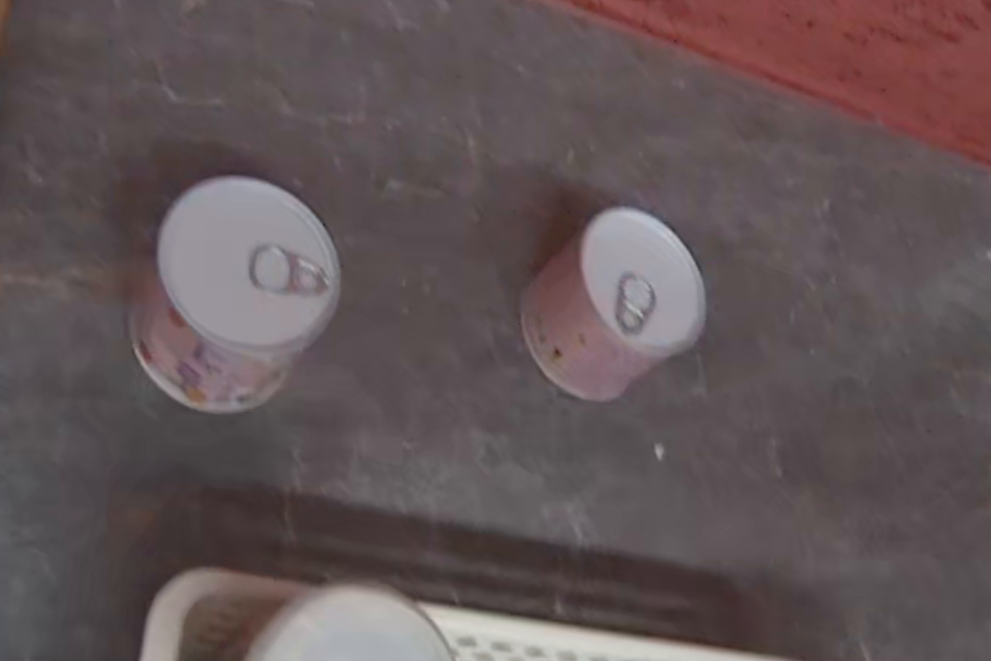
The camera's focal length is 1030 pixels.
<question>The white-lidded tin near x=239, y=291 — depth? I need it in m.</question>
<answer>The camera is 0.416 meters from the white-lidded tin near x=239, y=291.</answer>
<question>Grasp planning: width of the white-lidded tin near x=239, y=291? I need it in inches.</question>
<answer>Looks like 2.8 inches.</answer>
